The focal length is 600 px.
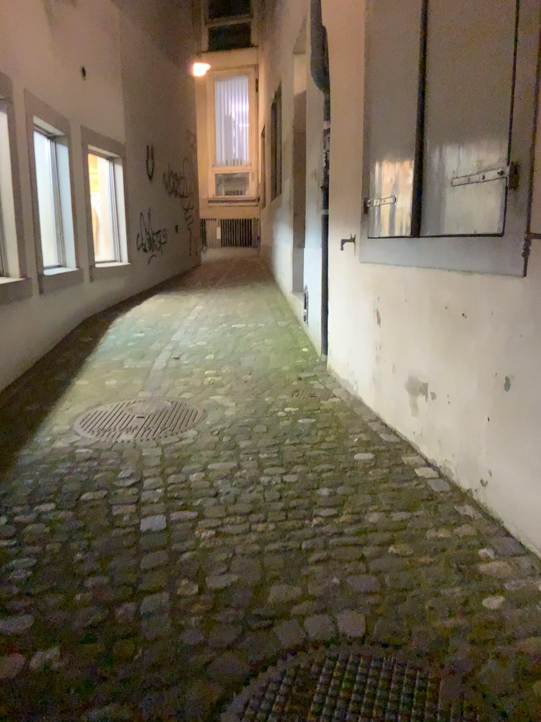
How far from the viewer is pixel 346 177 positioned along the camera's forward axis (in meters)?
3.58

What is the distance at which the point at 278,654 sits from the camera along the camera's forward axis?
1.61 metres

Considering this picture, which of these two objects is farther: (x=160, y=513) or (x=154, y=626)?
(x=160, y=513)

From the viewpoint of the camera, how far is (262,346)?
4.70 metres

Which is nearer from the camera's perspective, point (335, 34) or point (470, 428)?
point (470, 428)

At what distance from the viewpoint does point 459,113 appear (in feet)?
7.37

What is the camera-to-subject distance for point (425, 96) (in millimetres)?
2484

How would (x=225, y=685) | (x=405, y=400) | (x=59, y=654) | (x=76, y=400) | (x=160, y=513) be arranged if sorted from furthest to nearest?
(x=76, y=400)
(x=405, y=400)
(x=160, y=513)
(x=59, y=654)
(x=225, y=685)

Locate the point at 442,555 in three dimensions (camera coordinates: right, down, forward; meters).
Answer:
(0.58, 0.68, 2.00)

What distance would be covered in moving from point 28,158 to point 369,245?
8.23 feet

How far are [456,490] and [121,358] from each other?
2.80 metres

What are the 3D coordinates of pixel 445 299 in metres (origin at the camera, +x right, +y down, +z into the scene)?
(0.72, -0.22, 2.44)

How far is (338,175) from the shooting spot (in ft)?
12.4

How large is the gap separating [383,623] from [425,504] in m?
0.71

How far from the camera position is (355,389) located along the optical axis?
11.9ft

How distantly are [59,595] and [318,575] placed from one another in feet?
2.67

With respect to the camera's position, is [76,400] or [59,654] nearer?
[59,654]

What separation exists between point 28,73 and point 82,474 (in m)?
3.50

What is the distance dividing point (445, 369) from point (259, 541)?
1044 mm

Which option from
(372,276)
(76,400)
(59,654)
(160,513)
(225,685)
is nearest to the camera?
(225,685)

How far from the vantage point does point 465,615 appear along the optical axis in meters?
1.72

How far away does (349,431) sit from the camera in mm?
3068

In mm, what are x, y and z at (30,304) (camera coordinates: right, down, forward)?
(-1682, -342, 4215)
